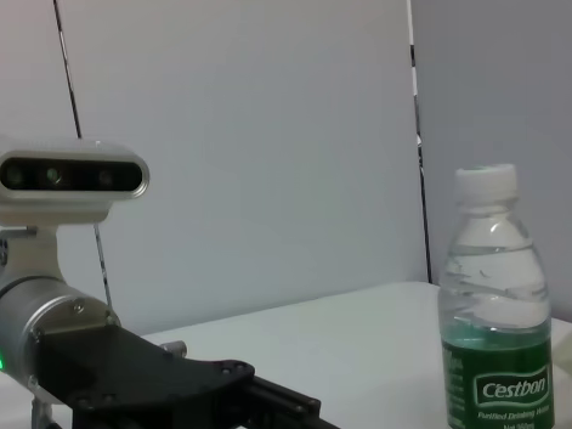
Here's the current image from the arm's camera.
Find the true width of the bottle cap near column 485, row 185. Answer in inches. around 0.8 inches
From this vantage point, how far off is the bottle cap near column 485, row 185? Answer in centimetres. around 38.7 centimetres
